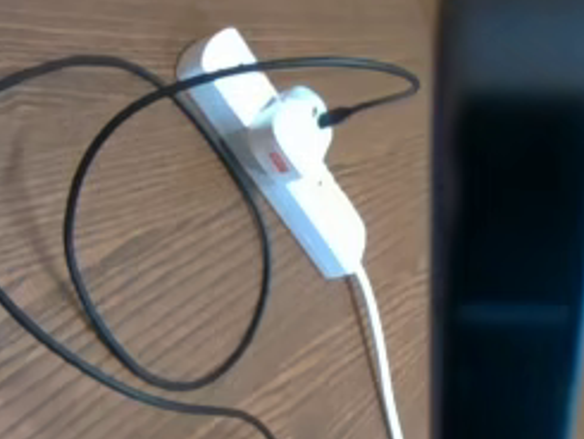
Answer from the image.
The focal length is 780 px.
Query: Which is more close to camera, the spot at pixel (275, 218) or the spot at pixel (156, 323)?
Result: The spot at pixel (156, 323)
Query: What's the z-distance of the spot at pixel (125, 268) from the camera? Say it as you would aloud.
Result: Forty-seven centimetres
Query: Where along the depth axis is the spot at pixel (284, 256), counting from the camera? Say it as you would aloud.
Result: Sixty centimetres
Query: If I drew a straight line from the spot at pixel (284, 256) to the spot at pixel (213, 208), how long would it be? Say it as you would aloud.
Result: Eight centimetres
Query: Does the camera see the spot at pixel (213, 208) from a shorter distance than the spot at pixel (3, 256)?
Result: No
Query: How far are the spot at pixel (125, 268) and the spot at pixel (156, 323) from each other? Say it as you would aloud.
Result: Four centimetres
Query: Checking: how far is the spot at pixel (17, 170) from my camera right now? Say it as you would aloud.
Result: Forty-three centimetres
